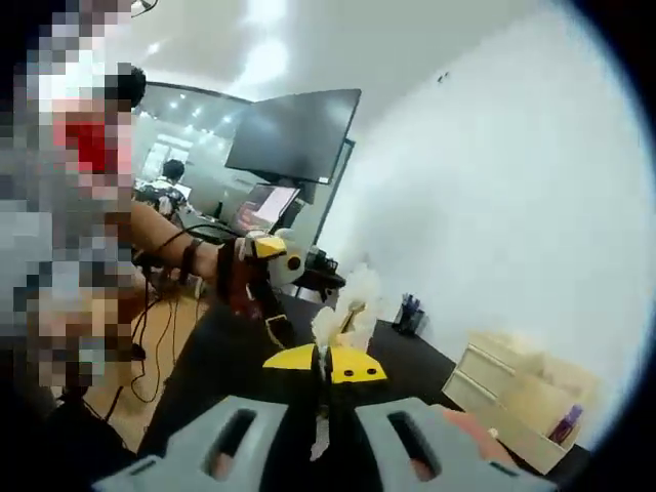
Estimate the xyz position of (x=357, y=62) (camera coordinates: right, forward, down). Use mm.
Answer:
(262, 1320, -1534)

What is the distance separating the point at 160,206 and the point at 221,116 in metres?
1.618

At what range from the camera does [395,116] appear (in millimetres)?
1636

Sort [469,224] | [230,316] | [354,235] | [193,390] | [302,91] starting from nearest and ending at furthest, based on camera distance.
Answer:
[193,390], [230,316], [469,224], [354,235], [302,91]

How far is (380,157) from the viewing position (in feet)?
5.538

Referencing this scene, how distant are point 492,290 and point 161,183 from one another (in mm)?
2083

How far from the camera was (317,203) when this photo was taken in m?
2.688

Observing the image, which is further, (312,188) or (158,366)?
(312,188)

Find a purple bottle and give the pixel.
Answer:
(568,422)

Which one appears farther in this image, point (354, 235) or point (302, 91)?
point (302, 91)

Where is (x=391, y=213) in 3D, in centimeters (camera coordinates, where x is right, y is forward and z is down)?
(39.1, 125.4, -18.9)

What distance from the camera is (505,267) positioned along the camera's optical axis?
47.5 centimetres

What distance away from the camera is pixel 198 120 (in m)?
2.093

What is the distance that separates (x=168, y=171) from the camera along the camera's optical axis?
4.543 feet

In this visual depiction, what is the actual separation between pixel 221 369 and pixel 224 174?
2492 mm

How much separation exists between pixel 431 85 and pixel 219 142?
2332 mm

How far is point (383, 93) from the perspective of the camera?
1632mm

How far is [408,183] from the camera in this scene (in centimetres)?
116.6
